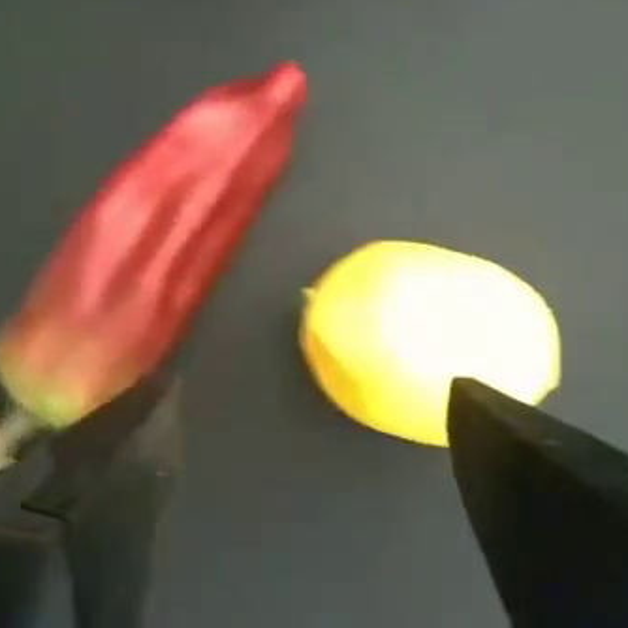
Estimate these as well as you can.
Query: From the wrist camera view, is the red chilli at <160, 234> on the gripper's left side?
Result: Yes.
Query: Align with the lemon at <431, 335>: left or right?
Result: right
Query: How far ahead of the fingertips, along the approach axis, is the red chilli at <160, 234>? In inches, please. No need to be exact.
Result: 3
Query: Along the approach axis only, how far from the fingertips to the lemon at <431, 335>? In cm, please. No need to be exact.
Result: 4
